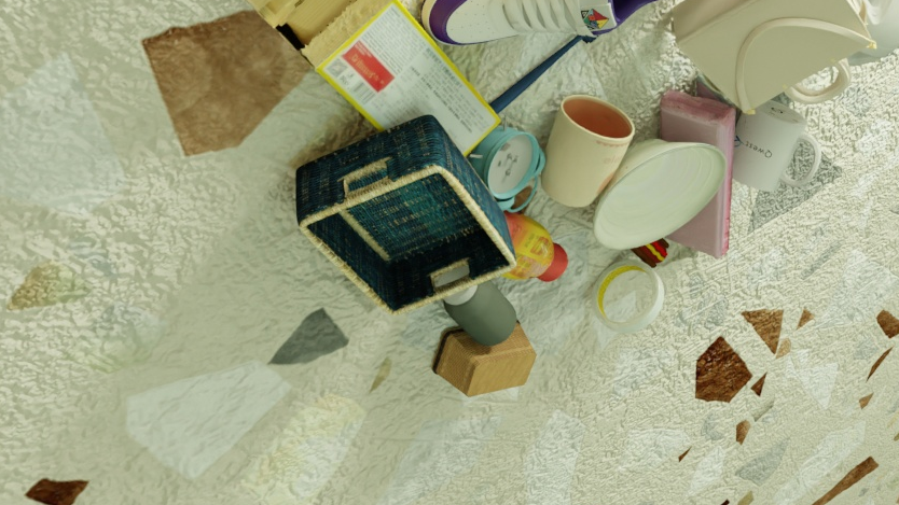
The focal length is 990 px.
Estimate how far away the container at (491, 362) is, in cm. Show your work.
Opposite edges: (434, 360), (534, 360)
Actual size ≈ 11.9 cm
Apparent size = 534 - 434 = 100 px
Depth = focal length × actual size / apparent size = 990 × 11.9 / 100 = 117.8 cm
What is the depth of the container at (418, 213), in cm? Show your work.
Opposite edges: (322, 252), (484, 183)
Actual size ≈ 16.7 cm
Apparent size = √((484 - 322)² + (252 - 183)²) = 176 px
Depth = focal length × actual size / apparent size = 990 × 16.7 / 176 = 93.9 cm
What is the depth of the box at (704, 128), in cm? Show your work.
Opposite edges: (698, 96), (690, 248)
Actual size ≈ 19.1 cm
Apparent size = √((698 - 690)² + (248 - 96)²) = 152 px
Depth = focal length × actual size / apparent size = 990 × 19.1 / 152 = 124.4 cm
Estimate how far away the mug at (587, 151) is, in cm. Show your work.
Opposite edges: (604, 100), (565, 205)
Actual size ≈ 12.4 cm
Apparent size = √((604 - 565)² + (205 - 100)²) = 112 px
Depth = focal length × actual size / apparent size = 990 × 12.4 / 112 = 109.6 cm
